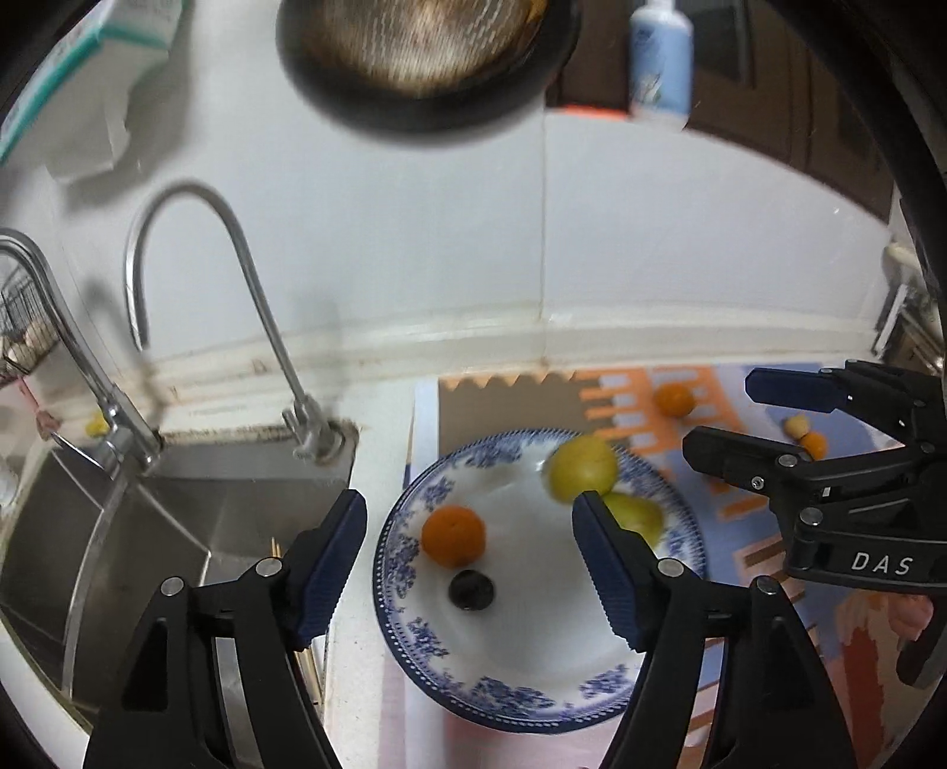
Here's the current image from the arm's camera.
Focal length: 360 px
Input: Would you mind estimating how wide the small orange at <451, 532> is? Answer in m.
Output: 0.04
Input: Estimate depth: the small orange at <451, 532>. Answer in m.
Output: 0.20
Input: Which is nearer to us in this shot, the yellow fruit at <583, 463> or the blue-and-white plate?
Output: blue-and-white plate
